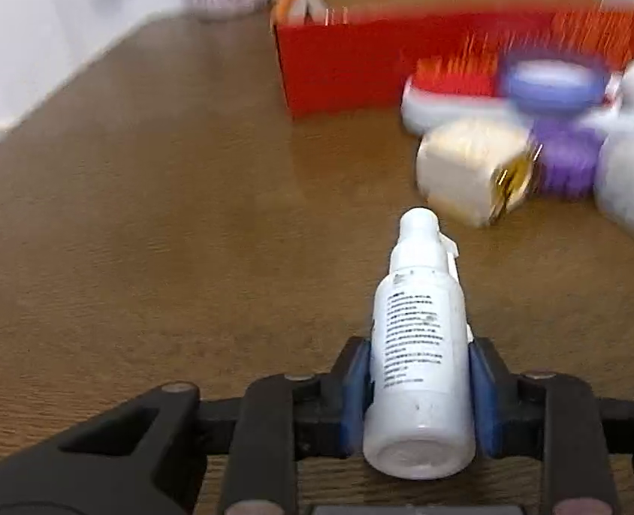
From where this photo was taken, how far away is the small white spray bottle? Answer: 134 mm.
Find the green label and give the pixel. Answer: I can't find the green label in this picture.
